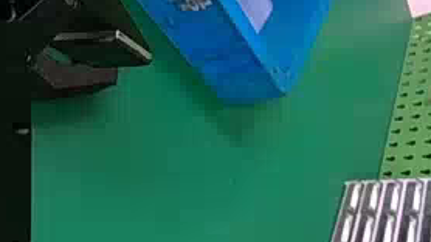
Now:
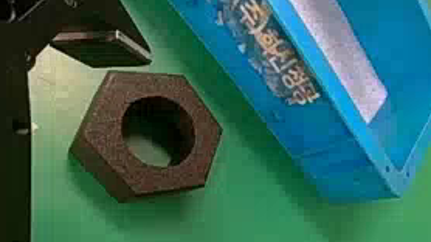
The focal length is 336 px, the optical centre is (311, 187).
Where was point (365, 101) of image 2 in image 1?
[254, 14]
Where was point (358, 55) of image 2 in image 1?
out of view
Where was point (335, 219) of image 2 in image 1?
[235, 121]
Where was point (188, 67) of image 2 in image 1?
out of view
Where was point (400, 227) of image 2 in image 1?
[291, 128]
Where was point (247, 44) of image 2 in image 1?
out of view
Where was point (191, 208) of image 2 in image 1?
[102, 109]
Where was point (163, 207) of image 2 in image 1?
[75, 107]
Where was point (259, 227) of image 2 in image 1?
[168, 127]
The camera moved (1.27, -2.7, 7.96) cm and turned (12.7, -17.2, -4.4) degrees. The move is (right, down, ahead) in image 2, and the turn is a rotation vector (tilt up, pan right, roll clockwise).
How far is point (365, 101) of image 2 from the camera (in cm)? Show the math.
Match in image 1: (254, 14)
Lens distortion: small
With the camera's turn undone = (254, 14) rotated by (-12.7, 17.2, 4.4) degrees = (366, 100)
Disparity in x = 366 - 365 = 1 px, too small to triangulate
Depth by eye ≈ 45.5 cm
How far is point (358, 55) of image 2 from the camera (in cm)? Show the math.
Match in image 1: out of view, so can't triangulate
Depth by eye ≈ 45.7 cm
